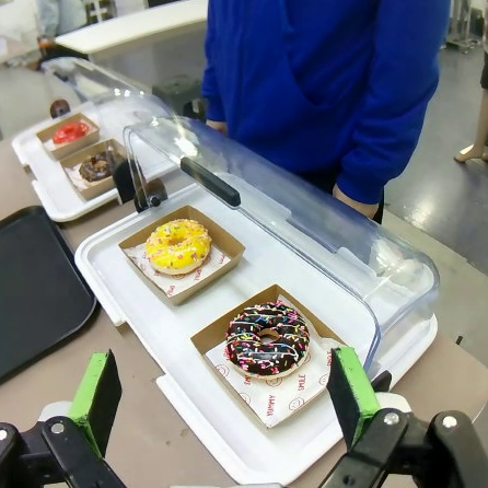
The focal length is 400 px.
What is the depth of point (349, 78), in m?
0.501
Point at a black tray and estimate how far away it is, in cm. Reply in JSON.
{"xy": [13, 295], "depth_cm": 54.0}
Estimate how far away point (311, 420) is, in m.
0.387
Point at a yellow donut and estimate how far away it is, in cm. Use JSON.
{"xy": [178, 244], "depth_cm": 55.3}
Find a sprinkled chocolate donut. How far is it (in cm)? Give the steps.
Pixel: (281, 356)
Edge pixels: (226, 348), (308, 332)
Size in pixels = √((308 − 226)² + (348 − 332)²) = 84 px
True size ≈ 9.3 cm
Distance = focal length × true size ÷ size in pixels = 400 × 9.3 ÷ 84 = 44.3 cm
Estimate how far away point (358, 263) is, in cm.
32.5
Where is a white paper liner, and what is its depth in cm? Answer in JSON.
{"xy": [274, 399], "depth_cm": 40.4}
